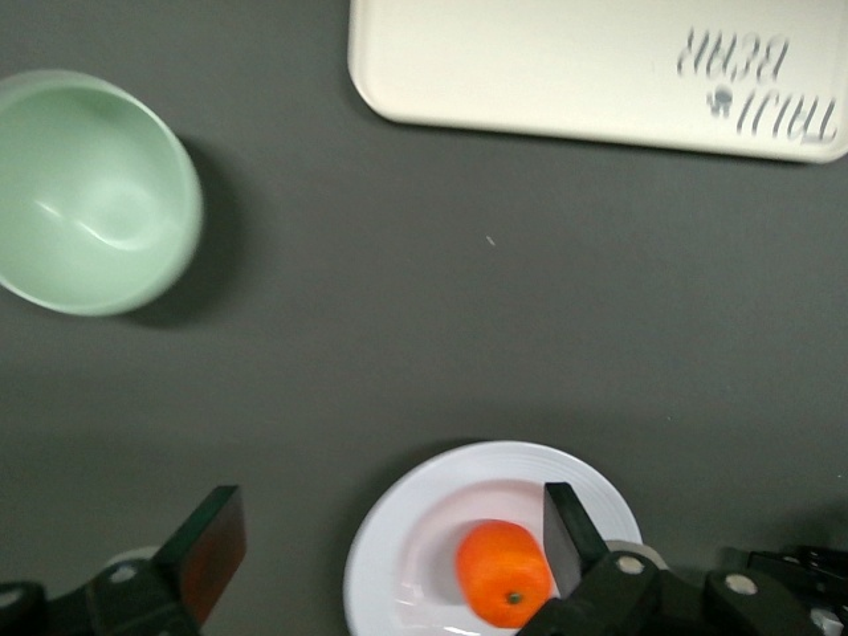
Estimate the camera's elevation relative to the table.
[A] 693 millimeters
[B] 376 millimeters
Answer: B
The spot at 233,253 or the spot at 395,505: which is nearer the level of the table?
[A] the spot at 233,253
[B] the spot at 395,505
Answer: A
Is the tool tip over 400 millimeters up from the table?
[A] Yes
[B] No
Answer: B
